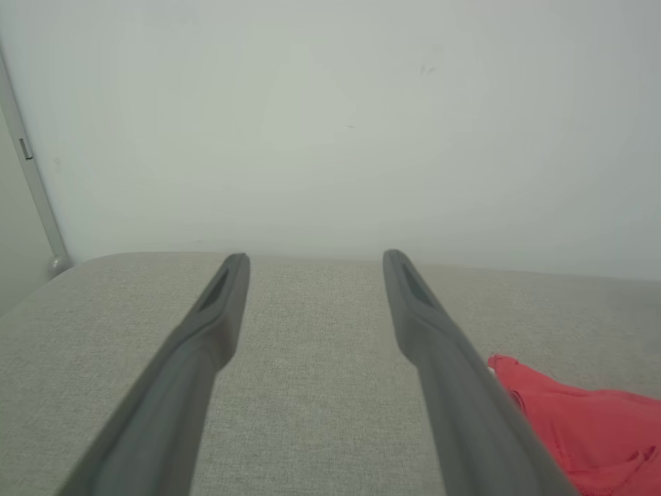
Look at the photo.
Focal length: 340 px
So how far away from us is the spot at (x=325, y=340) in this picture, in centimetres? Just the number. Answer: 32.0
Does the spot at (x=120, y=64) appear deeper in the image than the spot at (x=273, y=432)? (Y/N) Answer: Y.
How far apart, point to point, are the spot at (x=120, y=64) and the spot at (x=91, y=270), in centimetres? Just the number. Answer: 31.6
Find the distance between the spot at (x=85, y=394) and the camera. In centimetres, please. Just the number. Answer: 26.1
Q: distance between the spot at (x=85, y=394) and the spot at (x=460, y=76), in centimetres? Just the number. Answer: 58.1
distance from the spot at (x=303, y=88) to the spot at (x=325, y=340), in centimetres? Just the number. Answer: 38.3
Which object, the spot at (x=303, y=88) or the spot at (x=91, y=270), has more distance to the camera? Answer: spot at (x=303, y=88)
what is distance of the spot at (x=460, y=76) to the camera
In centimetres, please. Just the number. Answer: 49.1
